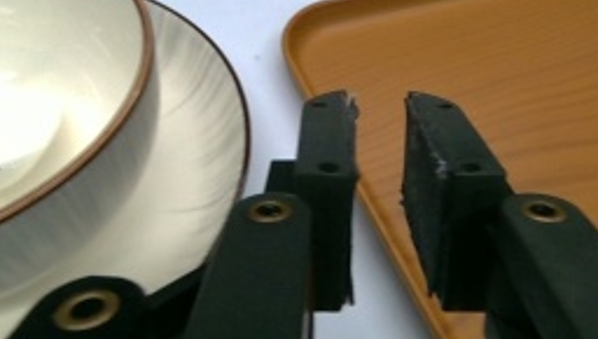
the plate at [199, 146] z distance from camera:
7.5 in
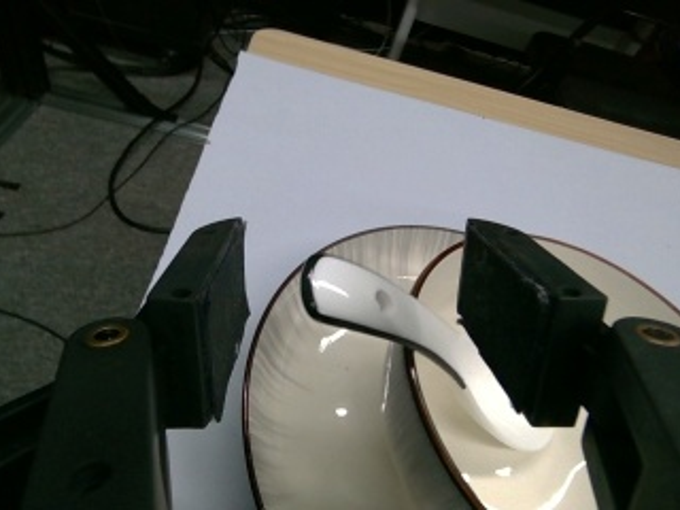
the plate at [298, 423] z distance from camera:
6.5 in
